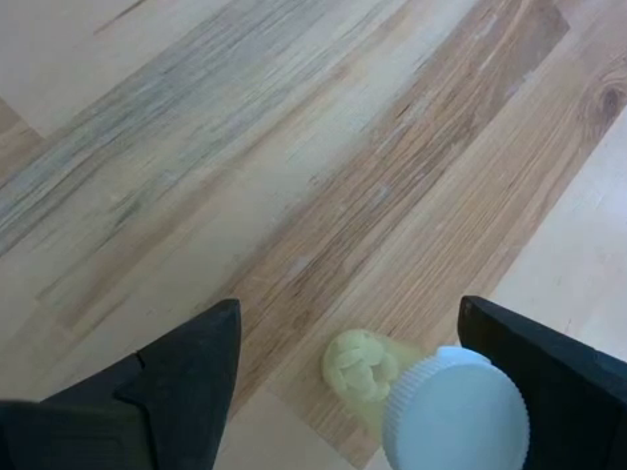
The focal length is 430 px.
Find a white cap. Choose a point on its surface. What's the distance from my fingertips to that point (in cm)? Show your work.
Where the fingertips would meet: pixel (350, 318), depth ≈ 11.0 cm
White cap: pixel (455, 420), depth ≈ 7.0 cm
Ahead = object depth - fingertip depth = 7.0 - 11.0 = -4.0 cm
Right of the fingertips ≈ 1.4 cm
Down from the fingertips ≈ 1.0 cm
Distance = √(ahead² + right² + down²) = √((-4.0)² + 1.4² + 1.0²) = 4.4 cm
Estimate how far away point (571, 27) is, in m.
0.181
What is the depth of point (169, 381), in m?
0.065
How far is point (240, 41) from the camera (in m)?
0.129
